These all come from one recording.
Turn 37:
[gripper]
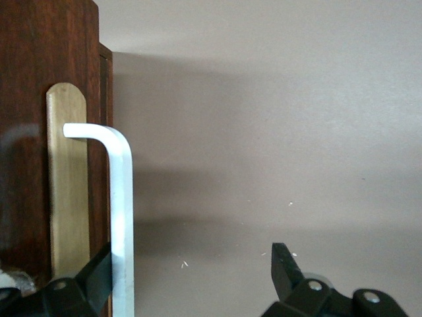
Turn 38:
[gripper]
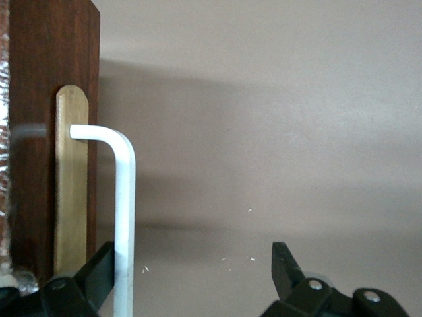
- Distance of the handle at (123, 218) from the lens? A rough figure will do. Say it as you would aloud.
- thirteen centimetres
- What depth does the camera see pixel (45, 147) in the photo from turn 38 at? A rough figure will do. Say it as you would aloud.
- thirteen centimetres
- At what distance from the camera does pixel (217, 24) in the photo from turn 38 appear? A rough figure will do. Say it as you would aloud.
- twenty-eight centimetres
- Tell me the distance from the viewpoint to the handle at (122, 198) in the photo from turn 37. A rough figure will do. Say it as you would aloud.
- thirteen centimetres
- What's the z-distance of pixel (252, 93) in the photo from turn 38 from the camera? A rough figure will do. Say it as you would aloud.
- twenty-eight centimetres
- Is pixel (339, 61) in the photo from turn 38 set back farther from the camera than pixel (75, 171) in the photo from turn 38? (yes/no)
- yes
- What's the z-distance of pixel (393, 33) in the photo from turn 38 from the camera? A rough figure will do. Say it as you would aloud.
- twenty-seven centimetres
